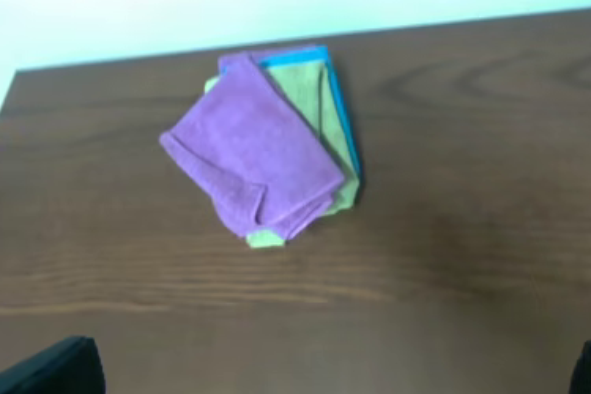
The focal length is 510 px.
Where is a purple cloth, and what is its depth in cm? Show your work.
Location: (241, 144)
Opposite edges: (201, 97), (308, 224)
Size in pixels = √((308 - 201)² + (224 - 97)²) = 166 px
True size ≈ 16.0 cm
Depth = focal length × true size / size in pixels = 510 × 16.0 / 166 = 49.2 cm
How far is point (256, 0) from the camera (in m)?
0.651
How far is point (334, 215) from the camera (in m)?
0.534
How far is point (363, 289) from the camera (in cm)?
49.0
